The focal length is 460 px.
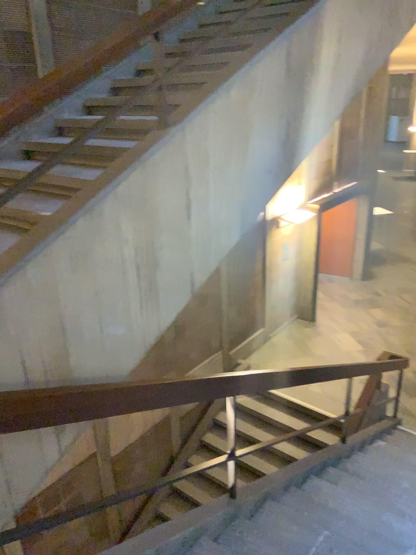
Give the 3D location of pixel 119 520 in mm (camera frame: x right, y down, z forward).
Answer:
(-391, 1108, 2049)

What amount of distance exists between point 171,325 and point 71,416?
0.80 meters

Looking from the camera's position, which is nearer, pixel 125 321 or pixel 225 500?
pixel 125 321

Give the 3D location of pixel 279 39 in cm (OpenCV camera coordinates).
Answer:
(40, -127, 252)

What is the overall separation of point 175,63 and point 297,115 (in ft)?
5.79

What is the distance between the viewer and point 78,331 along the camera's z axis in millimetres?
1757

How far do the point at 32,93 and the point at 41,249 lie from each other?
0.50 metres

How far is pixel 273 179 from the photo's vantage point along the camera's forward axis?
2740 millimetres

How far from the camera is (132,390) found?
5.91ft

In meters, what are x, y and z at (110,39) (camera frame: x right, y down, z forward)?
(-0.33, -0.79, 1.57)

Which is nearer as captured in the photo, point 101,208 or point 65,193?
point 101,208

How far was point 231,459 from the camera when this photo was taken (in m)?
2.54

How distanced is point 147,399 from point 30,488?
0.54 meters

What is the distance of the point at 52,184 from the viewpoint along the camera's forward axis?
2.81 metres

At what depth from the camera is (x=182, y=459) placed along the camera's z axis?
2.27 metres

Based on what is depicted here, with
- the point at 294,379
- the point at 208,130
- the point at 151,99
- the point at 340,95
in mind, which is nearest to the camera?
the point at 208,130

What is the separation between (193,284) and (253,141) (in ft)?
2.84

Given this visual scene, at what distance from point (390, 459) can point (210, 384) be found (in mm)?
2961

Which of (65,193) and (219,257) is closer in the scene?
(219,257)

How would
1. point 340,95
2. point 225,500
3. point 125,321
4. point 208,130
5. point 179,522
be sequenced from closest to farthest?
1. point 125,321
2. point 208,130
3. point 179,522
4. point 225,500
5. point 340,95

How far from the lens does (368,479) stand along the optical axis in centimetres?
377

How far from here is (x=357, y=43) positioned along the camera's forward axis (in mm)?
3166

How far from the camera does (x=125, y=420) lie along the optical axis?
6.84 ft
